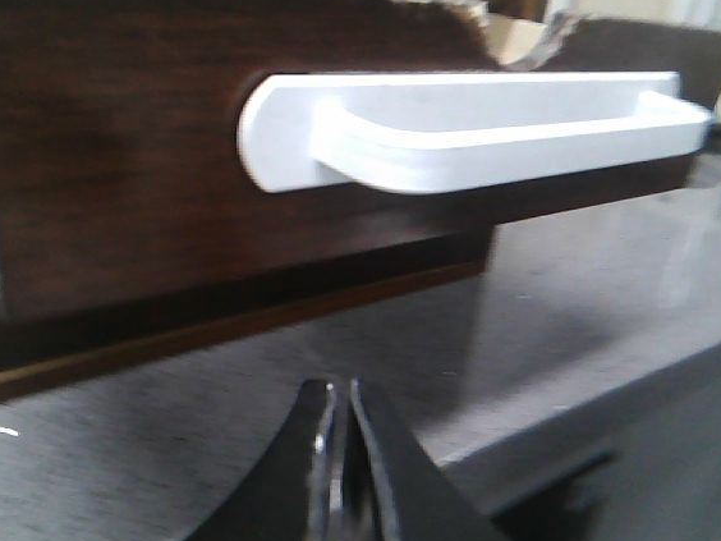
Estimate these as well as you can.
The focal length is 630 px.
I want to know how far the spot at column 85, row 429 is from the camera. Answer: Somewhere near 27.1 cm.
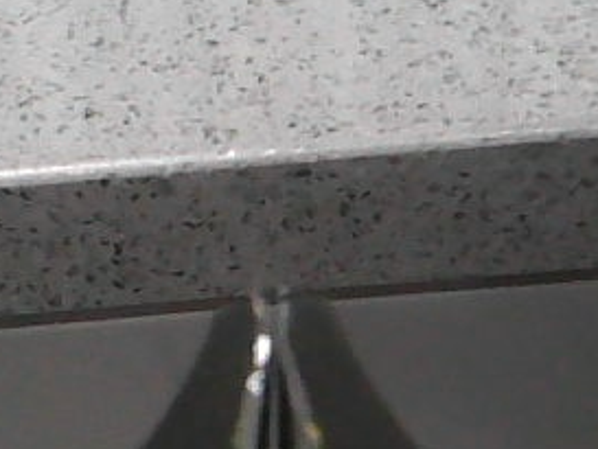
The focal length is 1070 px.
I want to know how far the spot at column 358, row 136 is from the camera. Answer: Somewhere near 21.0 cm.
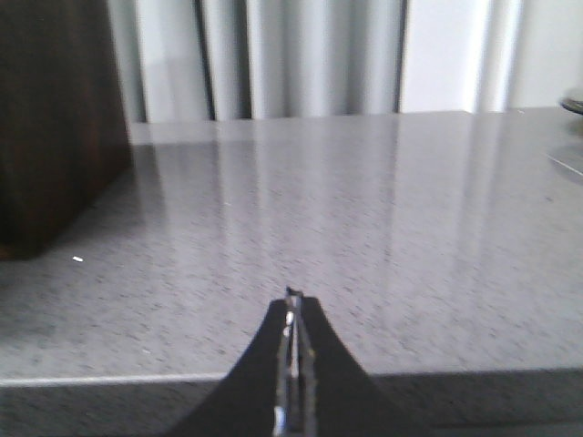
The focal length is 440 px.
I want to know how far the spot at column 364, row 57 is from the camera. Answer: Somewhere near 79.2 cm.
